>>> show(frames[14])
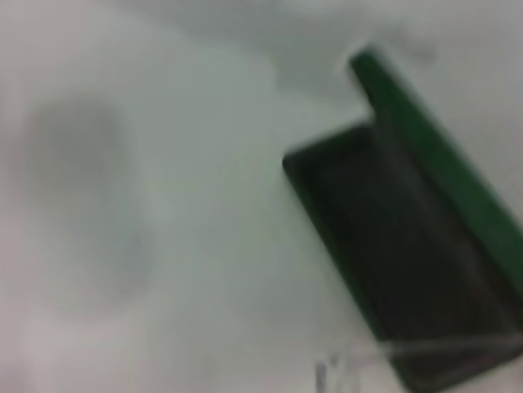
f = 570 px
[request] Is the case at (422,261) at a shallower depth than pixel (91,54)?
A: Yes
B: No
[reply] A
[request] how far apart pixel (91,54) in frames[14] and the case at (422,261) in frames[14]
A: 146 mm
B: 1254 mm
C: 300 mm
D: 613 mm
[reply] C
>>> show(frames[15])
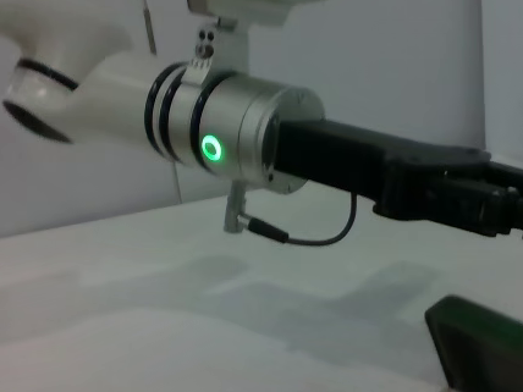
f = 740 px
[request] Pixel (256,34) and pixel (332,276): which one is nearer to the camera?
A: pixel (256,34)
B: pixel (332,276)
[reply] B
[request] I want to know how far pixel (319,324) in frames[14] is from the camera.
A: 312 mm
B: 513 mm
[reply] A
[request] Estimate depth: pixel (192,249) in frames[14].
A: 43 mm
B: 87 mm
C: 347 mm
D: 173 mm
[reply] C
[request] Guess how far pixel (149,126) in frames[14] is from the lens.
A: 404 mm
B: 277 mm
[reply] A
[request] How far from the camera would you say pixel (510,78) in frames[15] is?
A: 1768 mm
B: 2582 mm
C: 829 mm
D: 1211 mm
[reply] C
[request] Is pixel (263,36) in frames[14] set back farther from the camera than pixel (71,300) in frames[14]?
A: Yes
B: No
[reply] A
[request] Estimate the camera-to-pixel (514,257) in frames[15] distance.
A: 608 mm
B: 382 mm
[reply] A
